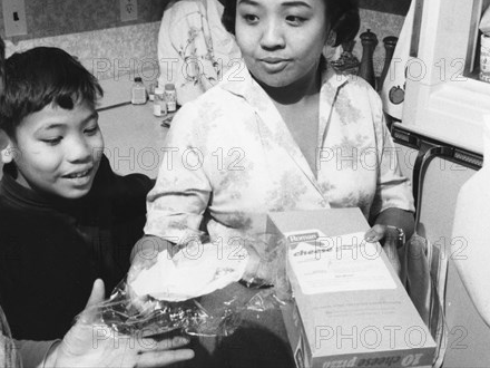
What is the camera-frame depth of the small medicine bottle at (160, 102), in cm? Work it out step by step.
Opposite edges: (158, 87), (160, 116)
True span across the view ≈ 9.9 cm
Span in the image = √((160 - 158)² + (116 - 87)²) = 29 px
Focal length ≈ 540 px
Distance from the camera = focal length · true span / span in the image = 540 · 9.9 / 29 = 184.3 cm
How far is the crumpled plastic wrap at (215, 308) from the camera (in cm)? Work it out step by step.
Opposite edges: (106, 300), (290, 299)
True span across the view ≈ 24.8 cm
Span in the image = √((290 - 106)² + (300 - 299)²) = 184 px
Distance from the camera = focal length · true span / span in the image = 540 · 24.8 / 184 = 72.8 cm
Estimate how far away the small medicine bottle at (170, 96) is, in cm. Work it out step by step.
Opposite edges: (169, 83), (172, 113)
True span across the view ≈ 10.1 cm
Span in the image = √((172 - 169)² + (113 - 83)²) = 30 px
Distance from the camera = focal length · true span / span in the image = 540 · 10.1 / 30 = 181.8 cm
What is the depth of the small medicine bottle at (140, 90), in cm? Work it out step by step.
Opposite edges: (139, 76), (139, 105)
True span across the view ≈ 10.2 cm
Span in the image = 105 - 76 = 29 px
Distance from the camera = focal length · true span / span in the image = 540 · 10.2 / 29 = 189.9 cm
